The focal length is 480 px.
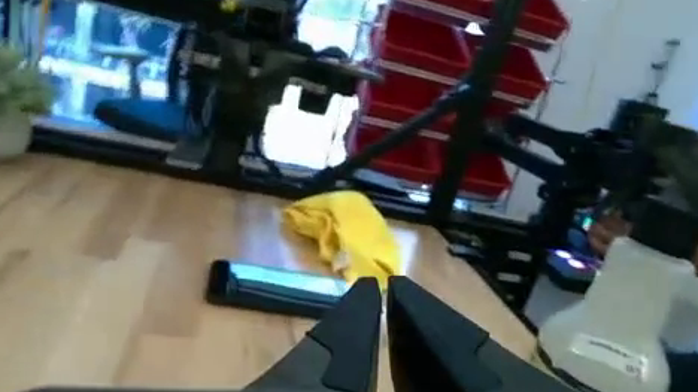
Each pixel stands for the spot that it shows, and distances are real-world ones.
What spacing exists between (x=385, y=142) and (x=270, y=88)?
0.29 metres

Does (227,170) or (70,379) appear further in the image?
(227,170)

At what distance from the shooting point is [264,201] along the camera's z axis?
2.382ft

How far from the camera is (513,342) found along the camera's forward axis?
534 mm

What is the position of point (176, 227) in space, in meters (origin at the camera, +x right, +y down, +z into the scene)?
(-0.204, 0.037, 0.564)

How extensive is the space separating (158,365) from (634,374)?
30.9 cm

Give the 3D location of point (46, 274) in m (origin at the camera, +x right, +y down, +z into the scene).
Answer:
(-0.262, 0.068, 0.407)

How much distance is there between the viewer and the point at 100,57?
2.28 metres

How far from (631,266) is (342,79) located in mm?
412

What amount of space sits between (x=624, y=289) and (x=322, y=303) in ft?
0.90

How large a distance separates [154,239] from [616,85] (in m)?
3.12

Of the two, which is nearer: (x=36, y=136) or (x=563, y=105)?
(x=36, y=136)

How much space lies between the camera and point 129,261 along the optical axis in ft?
1.52

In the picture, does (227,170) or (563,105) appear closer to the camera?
(227,170)

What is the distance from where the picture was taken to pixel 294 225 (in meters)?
0.64

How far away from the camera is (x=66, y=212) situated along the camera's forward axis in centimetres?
51.6

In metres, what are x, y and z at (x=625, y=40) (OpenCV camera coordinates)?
(1.617, -0.906, 2.878)

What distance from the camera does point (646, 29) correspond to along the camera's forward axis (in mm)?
2862

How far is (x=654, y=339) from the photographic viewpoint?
0.27 metres

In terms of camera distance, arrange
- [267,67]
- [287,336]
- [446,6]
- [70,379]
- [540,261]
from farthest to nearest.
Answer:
[446,6] > [540,261] > [267,67] > [287,336] > [70,379]

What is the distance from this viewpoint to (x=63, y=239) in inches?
18.39

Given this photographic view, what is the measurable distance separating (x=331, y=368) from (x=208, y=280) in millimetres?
441

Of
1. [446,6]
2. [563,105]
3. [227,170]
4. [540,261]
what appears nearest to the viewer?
[227,170]
